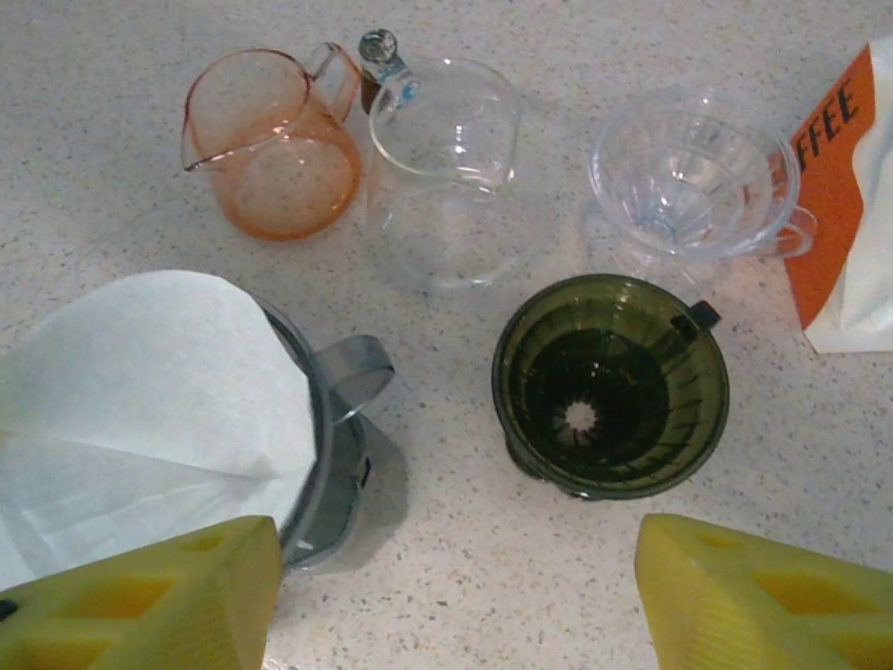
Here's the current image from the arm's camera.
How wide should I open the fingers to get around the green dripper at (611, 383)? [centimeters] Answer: Probably around 11 centimeters.
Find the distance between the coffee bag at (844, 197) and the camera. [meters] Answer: Approximately 0.28 meters.
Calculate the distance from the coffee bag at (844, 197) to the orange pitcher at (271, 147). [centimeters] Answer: Best guess: 37 centimeters.
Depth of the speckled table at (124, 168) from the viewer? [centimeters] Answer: I'd estimate 41 centimeters.
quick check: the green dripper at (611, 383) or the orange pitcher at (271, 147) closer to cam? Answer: Pretty sure it's the green dripper.
